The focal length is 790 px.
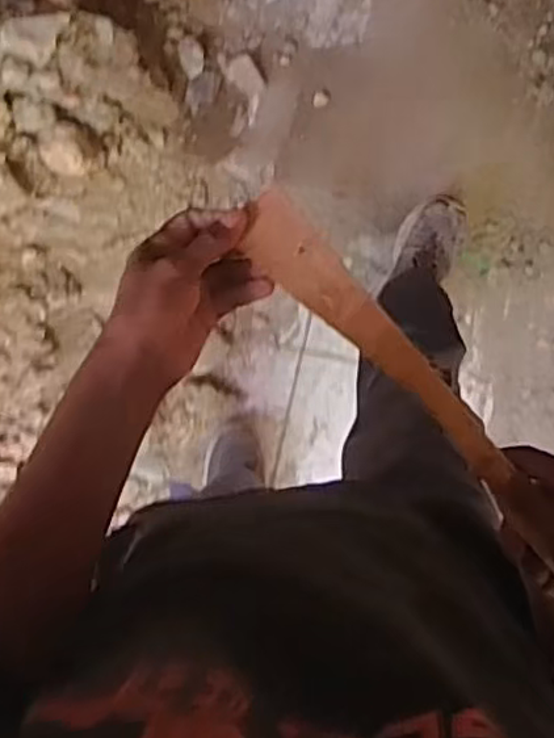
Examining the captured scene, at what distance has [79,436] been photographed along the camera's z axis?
516 mm

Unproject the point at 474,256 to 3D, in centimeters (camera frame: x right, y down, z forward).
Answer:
(36.5, -20.9, 142.8)

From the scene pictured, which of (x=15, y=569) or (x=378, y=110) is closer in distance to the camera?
(x=15, y=569)

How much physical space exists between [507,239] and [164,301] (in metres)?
1.035

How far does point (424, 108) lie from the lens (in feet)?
4.539

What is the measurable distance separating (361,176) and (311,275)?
894mm

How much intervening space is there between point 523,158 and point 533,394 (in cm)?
43.4

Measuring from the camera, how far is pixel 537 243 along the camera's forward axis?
141.5 cm

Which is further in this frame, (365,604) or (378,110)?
(378,110)

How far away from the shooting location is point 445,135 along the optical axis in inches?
54.77

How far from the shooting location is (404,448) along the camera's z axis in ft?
2.992

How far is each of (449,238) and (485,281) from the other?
18.1 cm

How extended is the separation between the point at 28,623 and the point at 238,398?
0.981m

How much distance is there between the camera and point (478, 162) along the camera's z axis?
139.2 cm

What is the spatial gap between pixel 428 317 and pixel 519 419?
38.8 centimetres

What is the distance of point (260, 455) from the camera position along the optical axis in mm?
1458

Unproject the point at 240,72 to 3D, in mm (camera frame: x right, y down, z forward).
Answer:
(-64, -526, 1351)

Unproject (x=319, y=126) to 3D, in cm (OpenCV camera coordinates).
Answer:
(7.8, -43.7, 137.8)

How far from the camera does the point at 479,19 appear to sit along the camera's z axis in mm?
1342

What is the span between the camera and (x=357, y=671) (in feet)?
1.304
